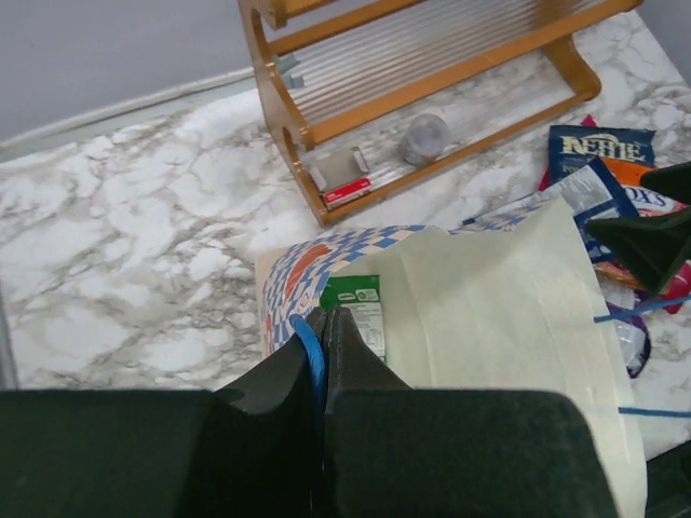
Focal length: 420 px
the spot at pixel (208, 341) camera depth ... 22 inches
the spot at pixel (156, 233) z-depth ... 23 inches
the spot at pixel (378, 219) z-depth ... 24 inches
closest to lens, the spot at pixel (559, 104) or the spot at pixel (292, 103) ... the spot at pixel (292, 103)
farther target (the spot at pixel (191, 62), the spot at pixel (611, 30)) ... the spot at pixel (611, 30)
